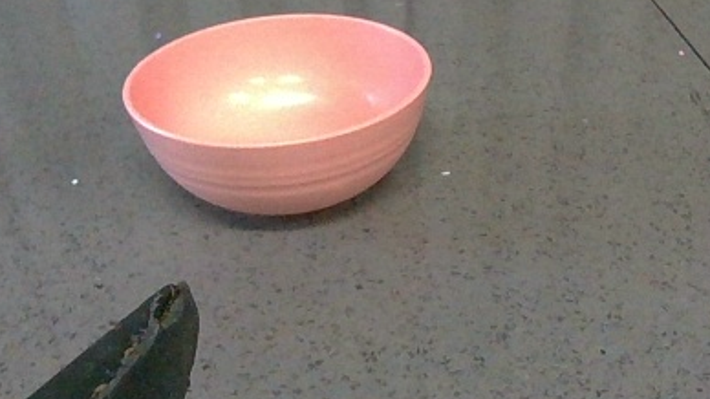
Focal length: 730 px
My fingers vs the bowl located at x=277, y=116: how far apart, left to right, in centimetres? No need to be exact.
8 centimetres to the left
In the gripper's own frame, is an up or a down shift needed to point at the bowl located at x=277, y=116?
down
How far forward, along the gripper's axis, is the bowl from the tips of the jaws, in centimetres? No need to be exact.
26 centimetres
